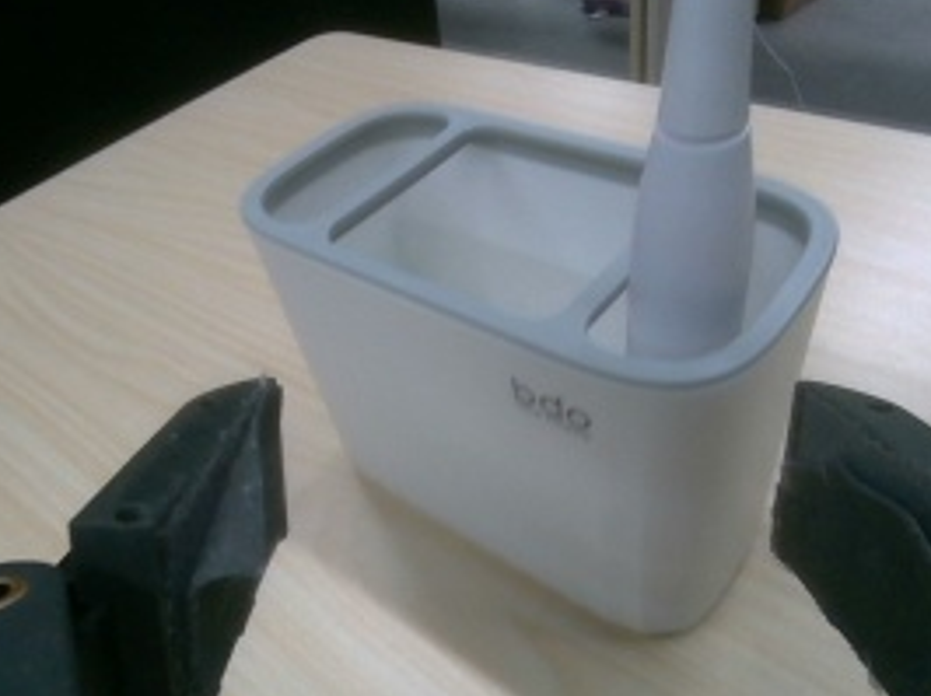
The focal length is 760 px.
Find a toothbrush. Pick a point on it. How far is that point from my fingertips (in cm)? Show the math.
Where the fingertips would meet: pixel (520, 418), depth ~ 11.2 cm
Toothbrush: pixel (694, 190), depth ~ 13.5 cm
Forward = object depth - fingertip depth = 13.5 - 11.2 = 2.3 cm
Right of the fingertips ~ 3.3 cm
Down from the fingertips ~ -3.9 cm
Distance = sqrt(forward**2 + right**2 + down**2) = sqrt(2.3**2 + 3.3**2 + (-3.9)**2) = 5.6 cm
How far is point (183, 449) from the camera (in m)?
0.079
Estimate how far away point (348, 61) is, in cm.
57.1
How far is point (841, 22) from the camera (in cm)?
196.4
